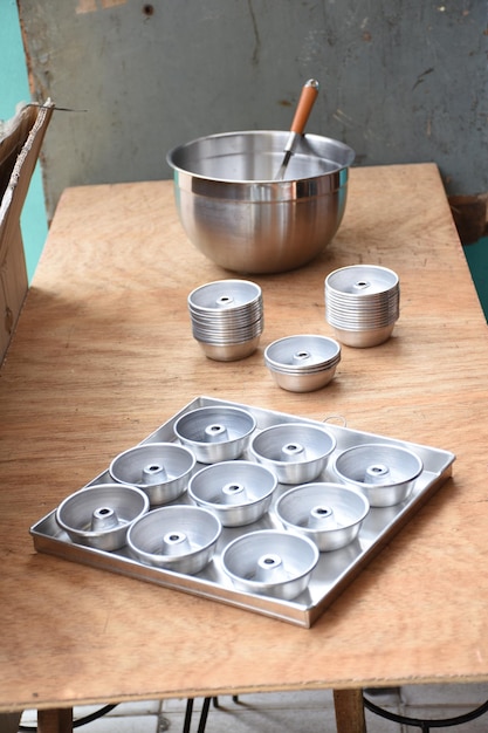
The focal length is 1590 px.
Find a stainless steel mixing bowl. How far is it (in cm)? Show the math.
Pixel: (259, 200)
Opposite edges: (177, 196), (345, 198)
Size in pixels = sqrt((345 - 177)^2 + (198 - 196)^2) = 168 px
Real size: about 21.5 cm
Depth = focal length * real size / size in pixels = 1590 * 21.5 / 168 = 203.5 cm
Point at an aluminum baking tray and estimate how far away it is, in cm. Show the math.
Pixel: (213, 573)
Opposite edges: (41, 552), (448, 474)
Size in pixels = sqrt((448 - 41)^2 + (552 - 474)^2) = 414 px
Real size: about 39.7 cm
Depth = focal length * real size / size in pixels = 1590 * 39.7 / 414 = 152.5 cm
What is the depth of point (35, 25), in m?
2.352
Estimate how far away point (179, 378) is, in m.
1.838
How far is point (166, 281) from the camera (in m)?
2.077
